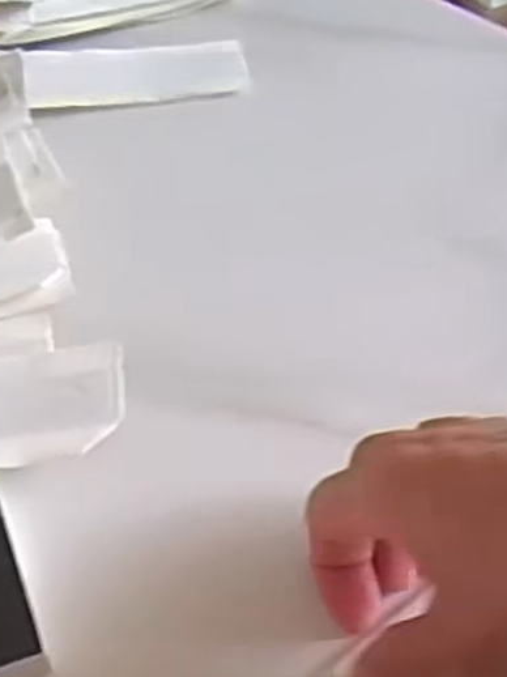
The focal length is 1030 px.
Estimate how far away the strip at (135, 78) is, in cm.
62.7
